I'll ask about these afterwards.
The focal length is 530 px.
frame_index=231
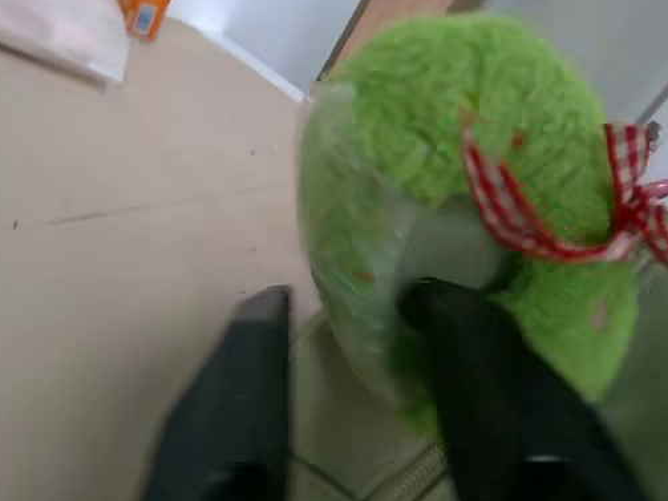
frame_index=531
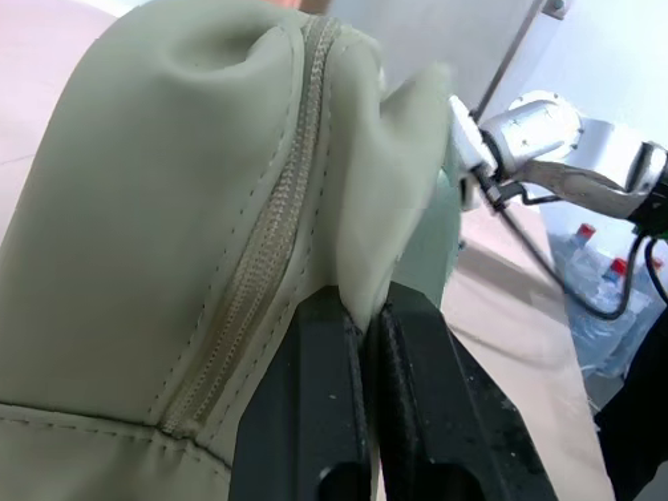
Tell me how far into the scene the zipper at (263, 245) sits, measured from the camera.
about 9.6 cm

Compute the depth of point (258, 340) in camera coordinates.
about 9.8 cm

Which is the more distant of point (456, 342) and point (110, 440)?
point (110, 440)

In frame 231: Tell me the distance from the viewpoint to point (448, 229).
about 9.5 cm

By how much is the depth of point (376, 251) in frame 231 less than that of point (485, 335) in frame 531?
26.4 cm

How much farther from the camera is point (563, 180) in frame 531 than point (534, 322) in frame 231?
30.9 cm

